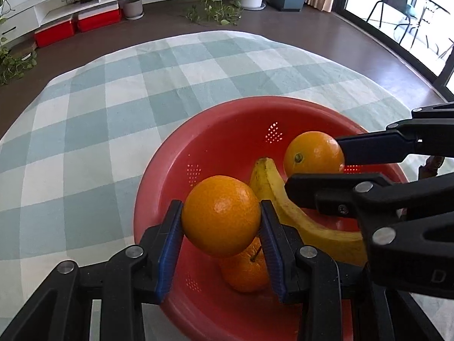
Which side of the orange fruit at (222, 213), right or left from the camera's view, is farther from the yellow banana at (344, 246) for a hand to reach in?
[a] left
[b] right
a
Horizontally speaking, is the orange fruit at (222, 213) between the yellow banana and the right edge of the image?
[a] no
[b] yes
a
